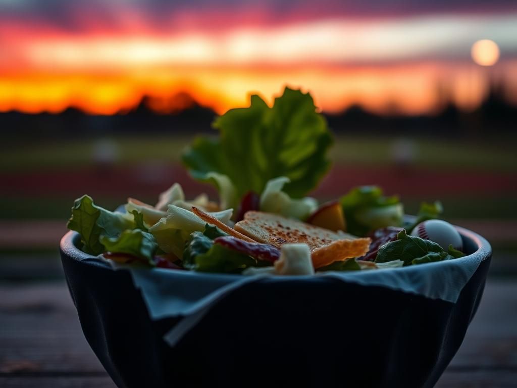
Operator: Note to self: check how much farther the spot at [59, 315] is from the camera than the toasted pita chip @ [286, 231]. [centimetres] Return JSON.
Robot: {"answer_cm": 17}
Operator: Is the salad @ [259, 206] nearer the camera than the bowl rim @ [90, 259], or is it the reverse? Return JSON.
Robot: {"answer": "bowl rim"}
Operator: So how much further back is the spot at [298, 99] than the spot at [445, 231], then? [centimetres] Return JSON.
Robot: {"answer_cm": 11}
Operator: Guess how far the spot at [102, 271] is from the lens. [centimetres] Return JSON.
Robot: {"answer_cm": 33}
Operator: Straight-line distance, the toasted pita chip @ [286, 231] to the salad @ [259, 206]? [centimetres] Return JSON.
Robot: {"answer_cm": 6}
